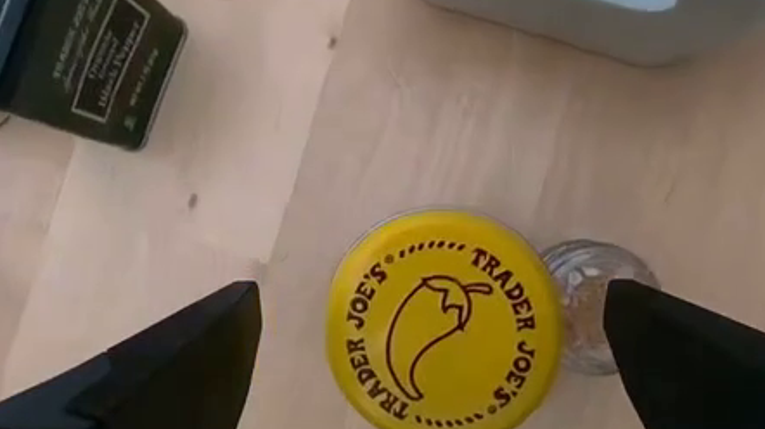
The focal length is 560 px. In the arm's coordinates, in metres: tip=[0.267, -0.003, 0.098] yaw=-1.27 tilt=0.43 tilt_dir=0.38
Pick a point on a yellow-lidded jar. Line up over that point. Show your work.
Yellow-lidded jar: pixel (443, 324)
Spot straight below the gripper: (426, 312)
Gap right in the image ≈ 0.004 m
Gap up in the image ≈ -0.002 m
Image right, in the arm's axes = (cos(yaw), sin(yaw)) = (cos(-1.27), sin(-1.27)) = (0.296, -0.955)
Image up, in the arm's axes = (-sin(yaw), cos(yaw)) = (0.955, 0.296)
Move = gap right × image right + gap up × image up = 0.004 × (0.296, -0.955) + (-0.002) × (0.955, 0.296) = (-0.001, -0.004) m
New position = tip + move = (0.267, -0.003) + (-0.001, -0.004) = (0.266, -0.007) m
Length of the move = √((-0.001)² + (-0.004)²) = 0.004 m
Lined up before moving (within 0.02 m)? 0.004 < 0.02, so yes
